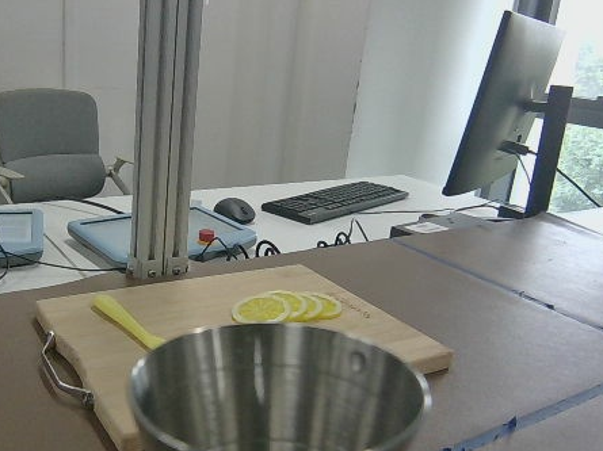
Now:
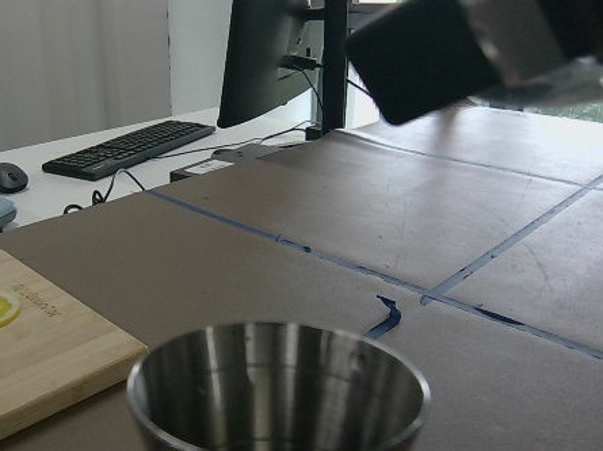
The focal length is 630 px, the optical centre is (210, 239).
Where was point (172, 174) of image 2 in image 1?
[394, 229]
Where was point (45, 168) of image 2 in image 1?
[264, 208]
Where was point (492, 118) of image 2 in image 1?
out of view
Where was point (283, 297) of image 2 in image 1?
[541, 338]
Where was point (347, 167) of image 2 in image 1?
[565, 246]
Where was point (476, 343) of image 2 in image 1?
out of view
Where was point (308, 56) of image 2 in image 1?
[519, 142]
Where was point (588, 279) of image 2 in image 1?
out of view
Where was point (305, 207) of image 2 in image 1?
[537, 273]
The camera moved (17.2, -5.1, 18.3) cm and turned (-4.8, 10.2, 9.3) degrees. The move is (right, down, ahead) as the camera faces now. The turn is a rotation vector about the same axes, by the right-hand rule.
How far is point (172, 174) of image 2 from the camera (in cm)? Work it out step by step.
Match in image 1: (394, 229)
Lens distortion: small
Without the rotation = (394, 229) rotated by (4.8, -10.2, -9.3) degrees = (270, 157)
Disparity in x = 270 - 172 = 98 px
Pixels from centre = 270 - 210 = 60 px
Depth = (focal length × move right - pixels from centre × move ahead) / disparity = (630 × 17.2 - 60 × 18.3) / 98 = (10836 - 1098) / 98 = 9738 / 98 = 99.4 cm
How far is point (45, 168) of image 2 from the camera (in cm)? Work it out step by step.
Match in image 1: (264, 208)
Lens distortion: small
Without the rotation = (264, 208) rotated by (4.8, -10.2, -9.3) degrees = (142, 155)
Disparity in x = 142 - 45 = 97 px
Pixels from centre = 142 - 210 = -68 px
Depth = (focal length × move right - pixels from centre × move ahead) / disparity = (630 × 17.2 - (-68) × 18.3) / 97 = (10836 - (-1244.4)) / 97 = 12080.4 / 97 = 124.5 cm
